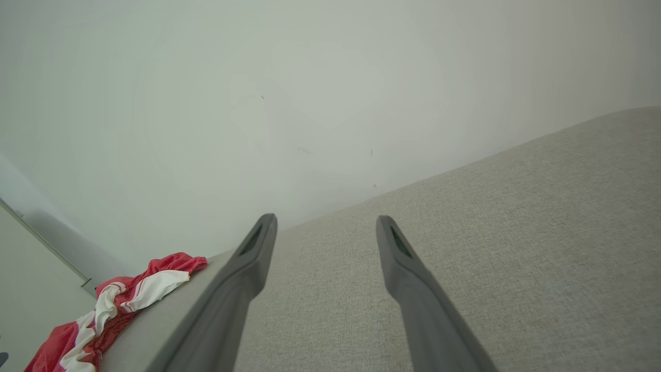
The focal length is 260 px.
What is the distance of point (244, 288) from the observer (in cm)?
8.2

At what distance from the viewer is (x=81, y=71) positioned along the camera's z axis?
65.0 cm

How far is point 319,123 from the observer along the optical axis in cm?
62.3

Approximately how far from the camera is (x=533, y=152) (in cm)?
33.6

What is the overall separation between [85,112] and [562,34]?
118.1 cm

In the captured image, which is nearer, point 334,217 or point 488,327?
point 488,327

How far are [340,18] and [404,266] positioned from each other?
56.7 cm

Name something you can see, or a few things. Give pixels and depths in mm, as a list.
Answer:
- garment [128, 295]: 478 mm

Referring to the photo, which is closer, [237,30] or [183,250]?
[237,30]

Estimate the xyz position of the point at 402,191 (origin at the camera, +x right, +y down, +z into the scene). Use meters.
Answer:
(0.115, 0.010, 0.403)

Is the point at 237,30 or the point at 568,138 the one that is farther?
the point at 237,30

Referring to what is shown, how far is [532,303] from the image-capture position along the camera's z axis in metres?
0.177

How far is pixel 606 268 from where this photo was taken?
0.171m

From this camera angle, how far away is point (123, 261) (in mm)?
1022

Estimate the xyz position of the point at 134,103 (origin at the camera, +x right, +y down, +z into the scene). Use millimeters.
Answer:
(-528, -223, 675)

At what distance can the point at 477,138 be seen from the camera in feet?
1.932

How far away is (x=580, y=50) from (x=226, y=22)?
2.398ft

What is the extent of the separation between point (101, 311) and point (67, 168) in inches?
26.93
